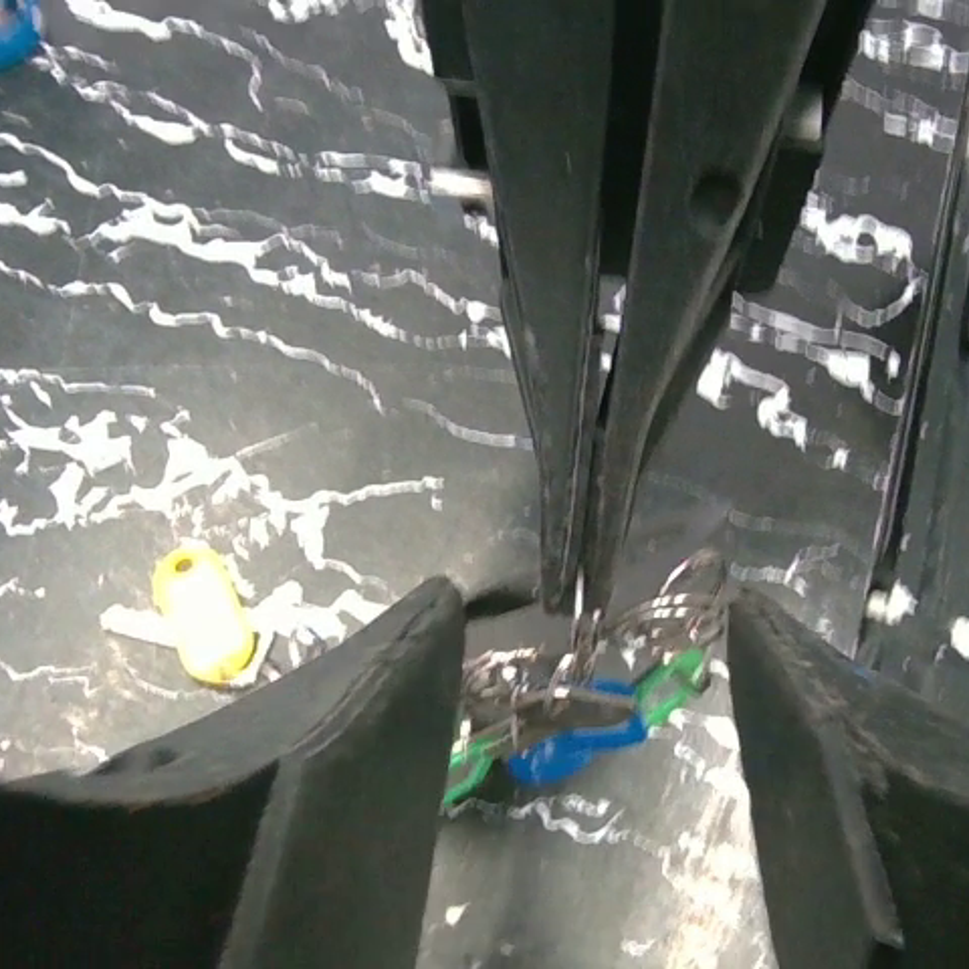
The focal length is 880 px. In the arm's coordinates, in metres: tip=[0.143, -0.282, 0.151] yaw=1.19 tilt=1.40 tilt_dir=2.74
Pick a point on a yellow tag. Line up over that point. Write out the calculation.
Yellow tag: at (196, 600)
Spot straight below the gripper: (537, 772)
Offset right in the image ≈ -0.112 m
Offset up in the image ≈ 0.050 m
Image right, in the arm's axes = (cos(yaw), sin(yaw)) = (cos(1.19), sin(1.19)) = (0.372, 0.928)
Image up, in the arm's axes = (-sin(yaw), cos(yaw)) = (-0.928, 0.372)
Move = offset right · image right + offset up · image up = -0.112 · (0.372, 0.928) + 0.050 · (-0.928, 0.372) = (-0.088, -0.085) m
Goal = tip + move = (0.143, -0.282) + (-0.088, -0.085) = (0.055, -0.367) m
Length of the move = √((-0.088)² + (-0.085)²) = 0.122 m
Lined up to begin with (within 0.02 m)? 0.122 ≥ 0.02, so no
